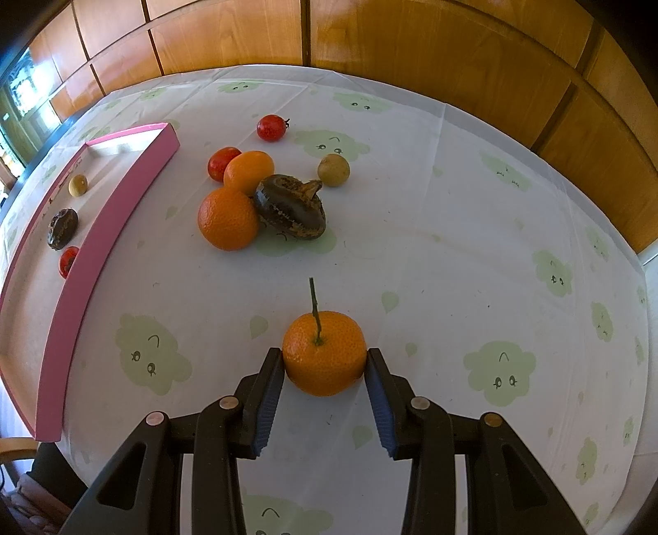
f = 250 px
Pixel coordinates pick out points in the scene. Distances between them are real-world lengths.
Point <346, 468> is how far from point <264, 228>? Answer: Point <264, 228> and point <346, 468> sit about 15.5 cm from each other.
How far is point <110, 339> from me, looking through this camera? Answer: From the lens, point <110, 339> is about 12.6 cm away.
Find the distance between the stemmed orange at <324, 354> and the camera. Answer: From the look of it, the stemmed orange at <324, 354> is 10.2 cm from the camera.
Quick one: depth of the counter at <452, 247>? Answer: The depth of the counter at <452, 247> is 16.3 cm.
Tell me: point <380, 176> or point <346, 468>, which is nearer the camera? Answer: Of point <380, 176> and point <346, 468>, the one in front from the camera's view is point <346, 468>.
